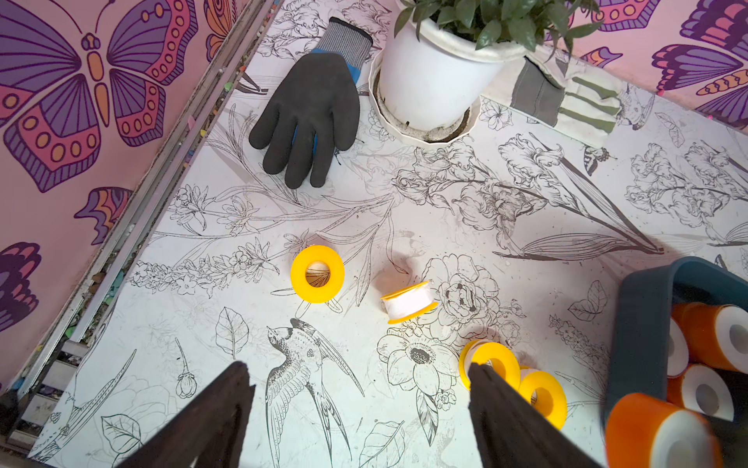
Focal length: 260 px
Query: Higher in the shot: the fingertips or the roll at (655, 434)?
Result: the fingertips
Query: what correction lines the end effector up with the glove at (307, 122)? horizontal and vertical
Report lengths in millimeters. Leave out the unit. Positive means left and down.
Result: (67, -51)
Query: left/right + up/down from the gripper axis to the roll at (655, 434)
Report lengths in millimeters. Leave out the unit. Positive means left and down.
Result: (-191, 100)
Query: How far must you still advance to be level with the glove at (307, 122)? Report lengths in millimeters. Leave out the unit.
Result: 286
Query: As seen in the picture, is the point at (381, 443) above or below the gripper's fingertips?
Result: below
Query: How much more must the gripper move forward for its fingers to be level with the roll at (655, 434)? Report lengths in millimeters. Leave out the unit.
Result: 33
